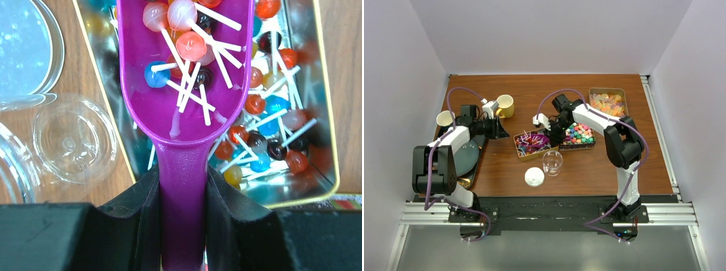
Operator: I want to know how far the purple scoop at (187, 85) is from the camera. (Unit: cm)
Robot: 12.5 cm.
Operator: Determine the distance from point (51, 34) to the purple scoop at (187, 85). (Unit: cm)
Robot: 12.0 cm.
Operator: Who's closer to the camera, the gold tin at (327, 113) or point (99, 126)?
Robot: The gold tin at (327, 113).
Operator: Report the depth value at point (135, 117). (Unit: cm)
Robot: 10.2 cm.
